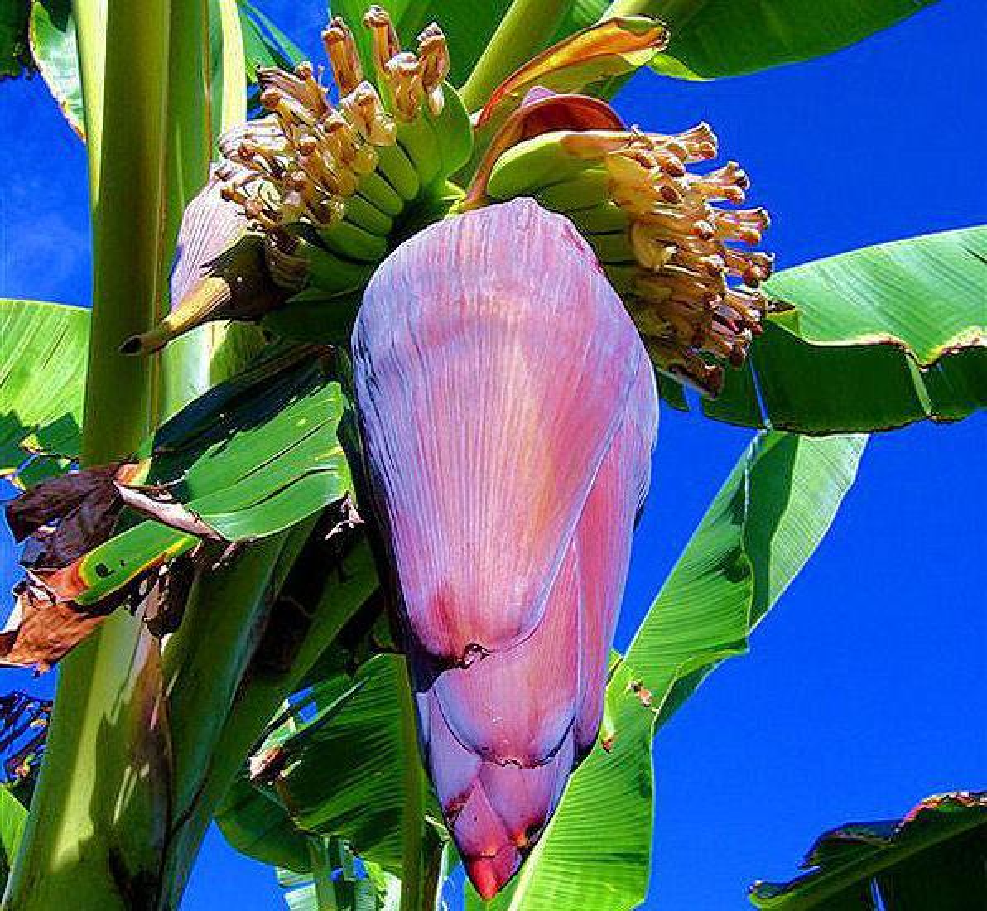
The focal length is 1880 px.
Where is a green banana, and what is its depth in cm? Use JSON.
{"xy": [535, 166], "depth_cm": 90.6}
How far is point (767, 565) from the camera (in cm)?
175.0
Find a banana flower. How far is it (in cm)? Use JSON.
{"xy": [502, 502], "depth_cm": 70.5}
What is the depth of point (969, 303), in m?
1.35
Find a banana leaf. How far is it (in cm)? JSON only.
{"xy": [234, 466], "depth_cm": 82.4}
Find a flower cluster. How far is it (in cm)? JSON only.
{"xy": [327, 133], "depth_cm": 88.3}
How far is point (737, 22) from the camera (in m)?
1.35
